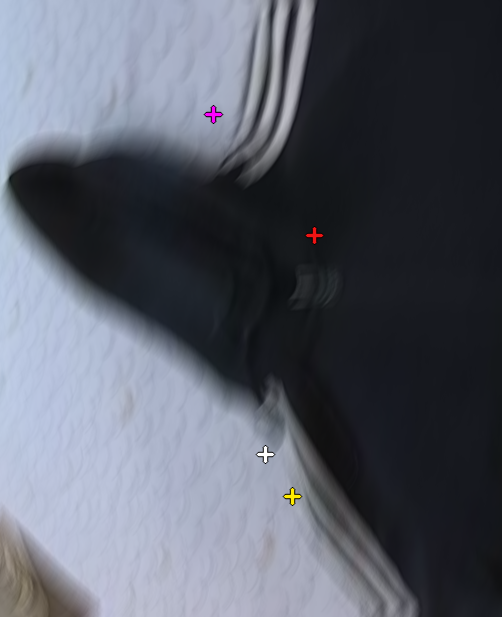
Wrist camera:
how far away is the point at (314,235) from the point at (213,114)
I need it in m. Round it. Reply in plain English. A string stretched from the point at (213,114) to the point at (314,235) would measure 0.15 m.
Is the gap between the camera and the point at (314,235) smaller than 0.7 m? Yep
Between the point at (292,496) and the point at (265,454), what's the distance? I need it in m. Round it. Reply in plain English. A straight line from the point at (292,496) to the point at (265,454) would be 0.05 m long.
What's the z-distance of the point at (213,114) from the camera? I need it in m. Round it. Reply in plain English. The depth of the point at (213,114) is 0.47 m.
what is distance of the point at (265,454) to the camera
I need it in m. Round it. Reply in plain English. The z-distance from the camera to the point at (265,454) is 0.53 m.
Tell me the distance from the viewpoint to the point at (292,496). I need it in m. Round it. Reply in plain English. Seen from the camera, the point at (292,496) lies at a depth of 0.52 m.
